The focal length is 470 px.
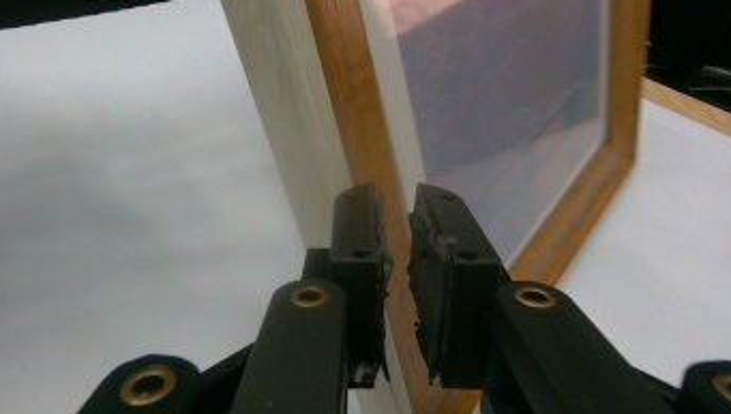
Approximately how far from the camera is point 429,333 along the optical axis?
87 mm

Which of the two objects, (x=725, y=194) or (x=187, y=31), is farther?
(x=187, y=31)

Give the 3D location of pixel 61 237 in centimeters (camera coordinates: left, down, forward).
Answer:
(16.3, 1.6, 24.2)

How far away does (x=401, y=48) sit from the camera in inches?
5.72

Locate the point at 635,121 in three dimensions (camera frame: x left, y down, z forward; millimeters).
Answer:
(-175, -56, 306)

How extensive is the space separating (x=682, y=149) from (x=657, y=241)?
112 mm

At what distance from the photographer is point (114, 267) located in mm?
230

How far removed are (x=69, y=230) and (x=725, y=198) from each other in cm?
39.3

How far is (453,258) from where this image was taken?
79 millimetres

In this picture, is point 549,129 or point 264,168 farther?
point 264,168

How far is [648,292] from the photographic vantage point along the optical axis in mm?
242

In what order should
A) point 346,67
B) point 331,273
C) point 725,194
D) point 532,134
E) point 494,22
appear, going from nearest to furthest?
point 331,273, point 346,67, point 494,22, point 532,134, point 725,194

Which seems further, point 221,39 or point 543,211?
point 221,39

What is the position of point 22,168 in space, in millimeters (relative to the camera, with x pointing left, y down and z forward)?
(213, -24, 279)

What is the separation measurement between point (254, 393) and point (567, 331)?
0.04 metres

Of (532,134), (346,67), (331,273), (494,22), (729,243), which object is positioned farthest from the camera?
(729,243)

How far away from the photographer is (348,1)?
102 mm

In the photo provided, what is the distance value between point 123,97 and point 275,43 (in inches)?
11.99

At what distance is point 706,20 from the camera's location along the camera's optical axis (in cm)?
140.2

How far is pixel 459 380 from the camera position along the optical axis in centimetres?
8.3

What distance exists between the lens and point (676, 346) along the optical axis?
0.721ft

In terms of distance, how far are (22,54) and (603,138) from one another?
1.512 feet

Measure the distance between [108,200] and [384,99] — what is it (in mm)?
202
